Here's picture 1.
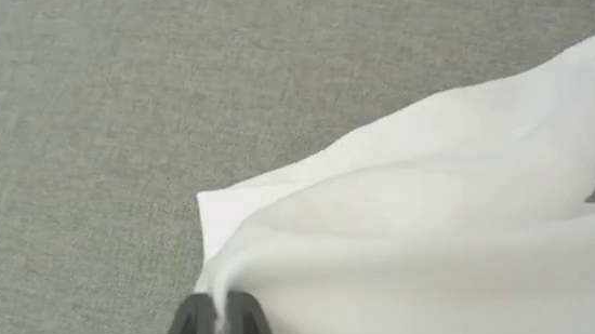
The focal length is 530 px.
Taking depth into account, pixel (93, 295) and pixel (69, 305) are 0.009m apart.
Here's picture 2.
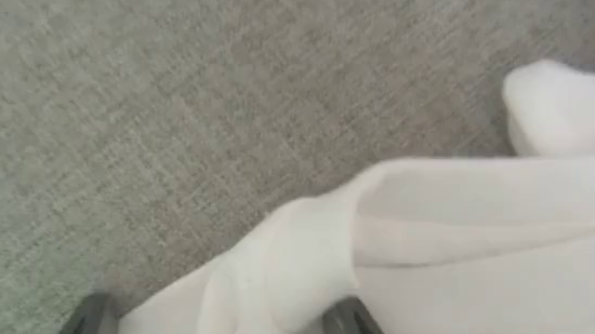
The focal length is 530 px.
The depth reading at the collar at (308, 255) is 0.091m.
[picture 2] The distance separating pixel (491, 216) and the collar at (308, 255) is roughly 0.035m.
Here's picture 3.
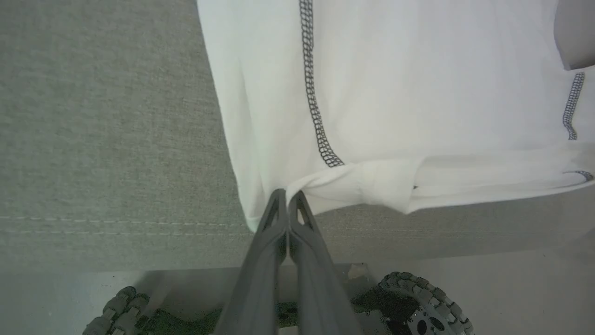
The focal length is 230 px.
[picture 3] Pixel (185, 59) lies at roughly 0.110m from the camera.
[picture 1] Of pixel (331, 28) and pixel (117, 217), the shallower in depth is pixel (117, 217).
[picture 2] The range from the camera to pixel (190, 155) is 0.097m.
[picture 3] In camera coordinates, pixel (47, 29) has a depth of 0.098m.
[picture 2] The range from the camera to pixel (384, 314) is 0.098m.
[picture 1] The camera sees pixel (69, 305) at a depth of 0.178m.
